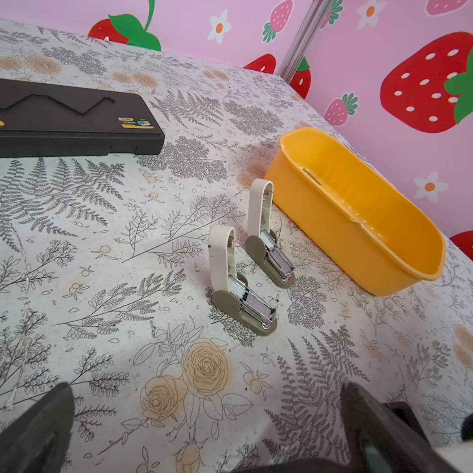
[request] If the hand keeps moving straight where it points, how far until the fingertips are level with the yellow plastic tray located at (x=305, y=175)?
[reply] 26 centimetres.
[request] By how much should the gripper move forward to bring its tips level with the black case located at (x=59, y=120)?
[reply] 24 centimetres.
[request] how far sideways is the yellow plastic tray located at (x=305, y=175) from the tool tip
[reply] Right by 12 centimetres.
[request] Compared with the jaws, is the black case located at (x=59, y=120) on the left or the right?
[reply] Left.
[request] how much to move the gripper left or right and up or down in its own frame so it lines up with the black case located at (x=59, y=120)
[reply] Left by 15 centimetres, up by 7 centimetres.
